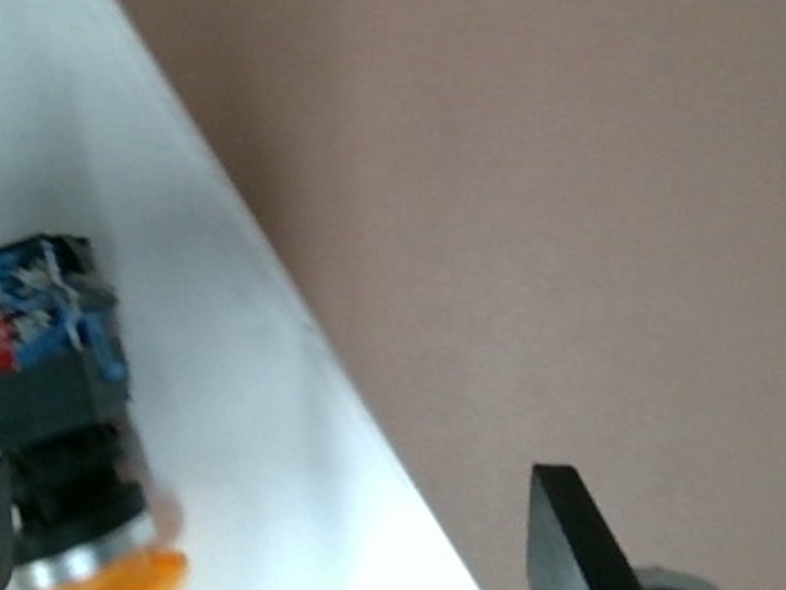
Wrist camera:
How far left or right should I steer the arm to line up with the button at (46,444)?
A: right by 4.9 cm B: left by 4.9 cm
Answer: B
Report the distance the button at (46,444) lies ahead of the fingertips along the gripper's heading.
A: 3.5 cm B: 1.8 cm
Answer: B
